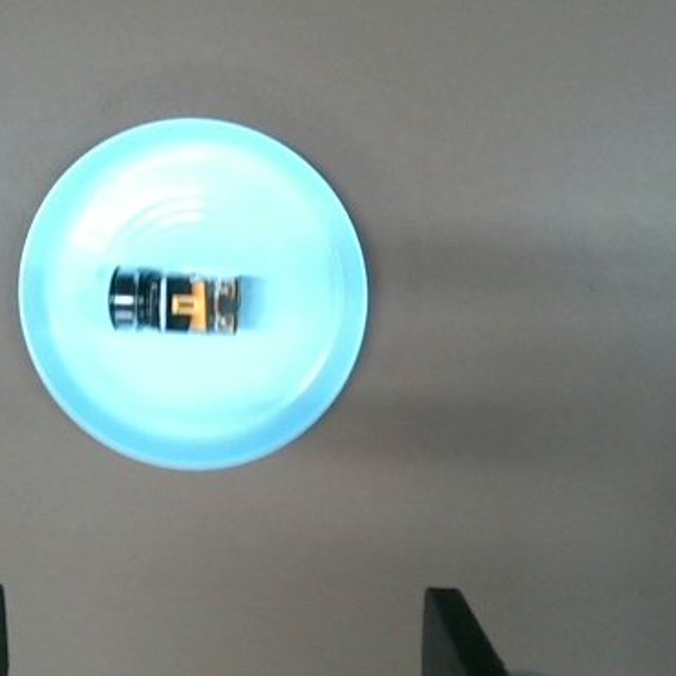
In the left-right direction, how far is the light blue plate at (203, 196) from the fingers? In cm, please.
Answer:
left by 2.0 cm
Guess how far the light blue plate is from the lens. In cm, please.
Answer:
37.7 cm
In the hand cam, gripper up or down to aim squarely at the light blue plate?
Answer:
up
